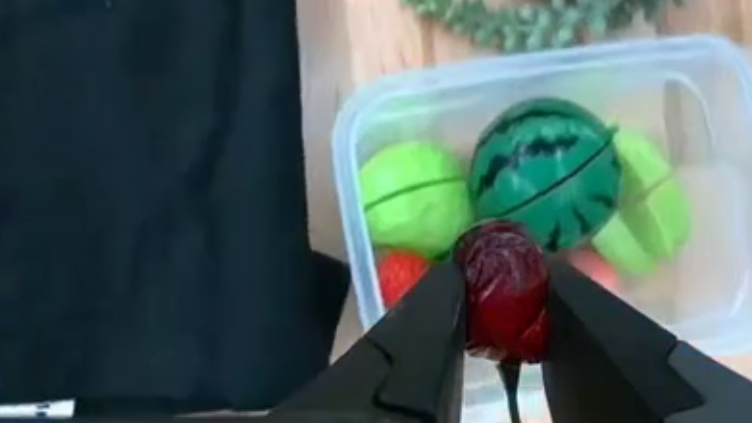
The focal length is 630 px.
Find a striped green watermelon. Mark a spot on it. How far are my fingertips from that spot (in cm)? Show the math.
Where the fingertips would meet: pixel (512, 293), depth ≈ 11.0 cm
Striped green watermelon: pixel (545, 175), depth ≈ 23.2 cm
Forward = object depth − fingertip depth = 23.2 − 11.0 = 12.2 cm
Right of the fingertips ≈ 2.4 cm
Down from the fingertips ≈ -2.2 cm
Distance = √(forward² + right² + down²) = √(12.2² + 2.4² + (-2.2)²) = 12.6 cm
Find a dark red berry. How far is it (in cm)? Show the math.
Location: (502, 285)
Opposite edges: (501, 222), (501, 358)
Size in pixels = 358 − 222 = 136 px
Actual size ≈ 2.2 cm
Depth = focal length × actual size ÷ size in pixels = 630 × 2.2 ÷ 136 = 10.2 cm
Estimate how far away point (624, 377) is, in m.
0.066
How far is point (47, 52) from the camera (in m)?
0.257
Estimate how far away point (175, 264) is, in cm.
25.7
